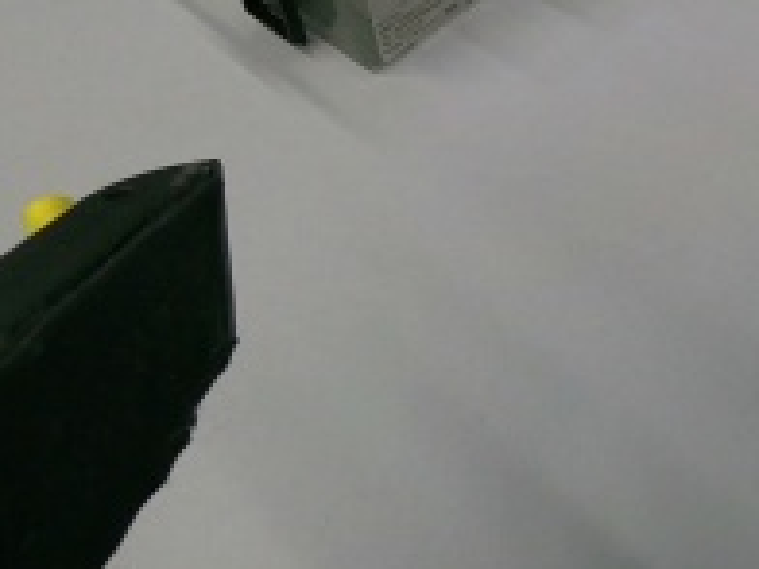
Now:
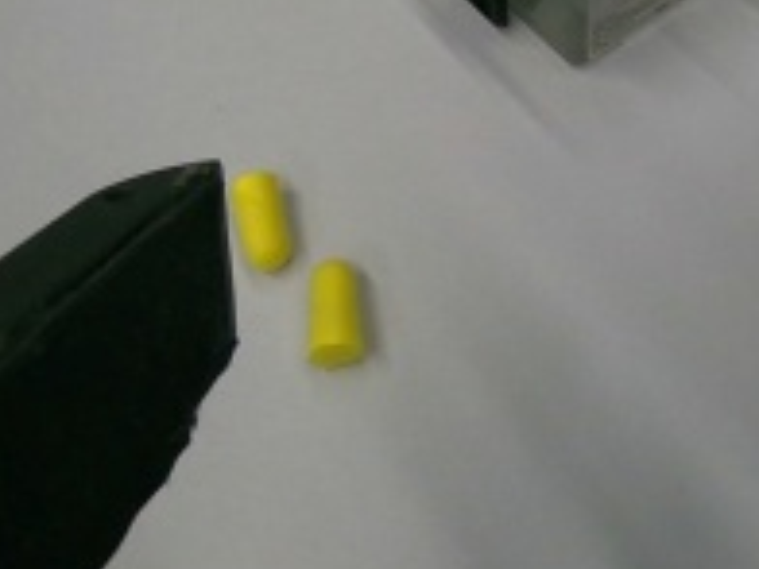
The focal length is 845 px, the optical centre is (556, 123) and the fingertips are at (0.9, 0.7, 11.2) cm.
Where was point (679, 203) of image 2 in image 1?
[477, 173]
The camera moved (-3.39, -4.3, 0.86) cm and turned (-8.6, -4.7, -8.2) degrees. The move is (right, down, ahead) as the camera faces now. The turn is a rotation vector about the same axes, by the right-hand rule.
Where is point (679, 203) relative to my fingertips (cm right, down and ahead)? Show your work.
In image 1: (477, 173)
Lens distortion: small
With the camera's turn undone = (477, 173) rotated by (8.6, 4.7, 8.2) degrees = (549, 39)
Disparity in y = 39 - 203 = -164 px
Pixels from centre = 39 - 123 = -84 px
Depth = (focal length · move down - pixels from centre · move ahead) / disparity = (845 · (-4.3) - (-84) · 0.86) / (-164) = (-3633.5 - (-72.24)) / (-164) = -3561.26 / (-164) = 21.7 cm
Right of the camera = (x - centre x) · depth / focal length = (679 - 556) · 21.7 / 845 = 3.2 cm
Down from the camera = (y - centre y) · depth / focal length = (203 - 123) · 21.7 / 845 = 2.1 cm
From the fingertips = (right, down, depth) - fingertips = (3.2, 2.1, 21.7) - (0.9, 0.7, 11.2) = (2.3, 1.4, 10.5) cm
Between the fingers? no
